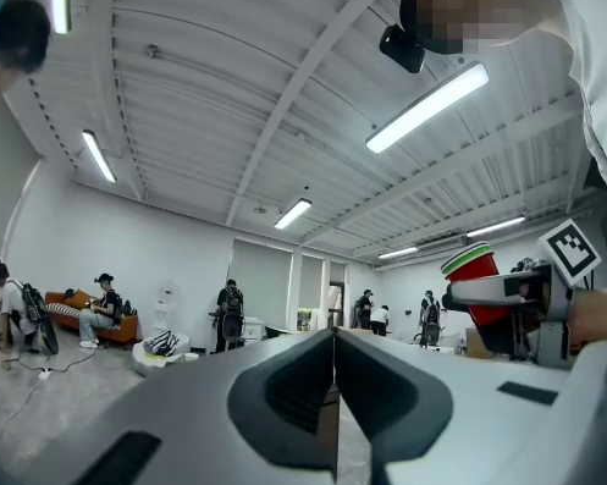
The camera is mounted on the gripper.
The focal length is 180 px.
Give the depth of pixel (286, 231) relative to the camera.
A. 8.0 metres
B. 4.5 metres
-> B
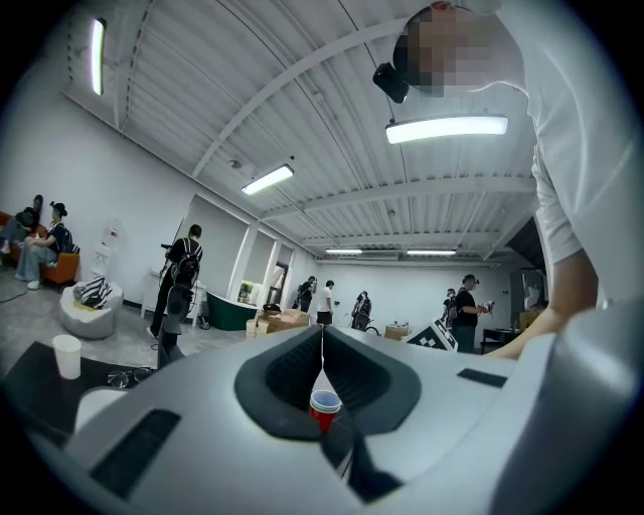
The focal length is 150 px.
Give the depth of pixel (416, 179) relative to the camera.
A. 6.4 metres
B. 1.0 metres
C. 3.4 metres
D. 1.9 metres
-> D
